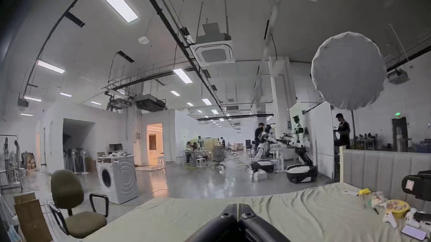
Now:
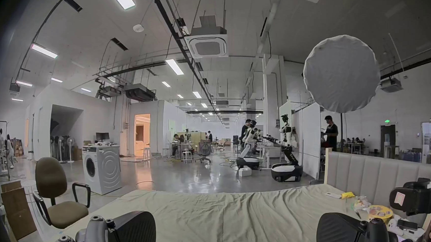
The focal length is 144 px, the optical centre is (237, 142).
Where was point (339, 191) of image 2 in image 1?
[356, 188]
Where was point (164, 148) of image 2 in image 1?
[178, 156]
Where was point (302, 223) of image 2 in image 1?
[322, 222]
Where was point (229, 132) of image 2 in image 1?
[241, 136]
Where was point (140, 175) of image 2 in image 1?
[155, 183]
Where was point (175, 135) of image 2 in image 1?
[188, 143]
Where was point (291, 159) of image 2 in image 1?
[305, 160]
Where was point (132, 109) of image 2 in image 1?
[144, 120]
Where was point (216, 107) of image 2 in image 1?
[226, 113]
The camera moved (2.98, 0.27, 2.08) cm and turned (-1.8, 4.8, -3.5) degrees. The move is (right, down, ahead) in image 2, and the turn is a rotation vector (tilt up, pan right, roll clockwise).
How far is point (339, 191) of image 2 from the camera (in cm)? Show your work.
Match in image 1: (356, 188)
Lens distortion: too large to triangulate
Estimated depth ≈ 104.1 cm
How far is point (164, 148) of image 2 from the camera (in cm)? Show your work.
Match in image 1: (178, 156)
Lens distortion: too large to triangulate
Estimated depth ≈ 673.1 cm
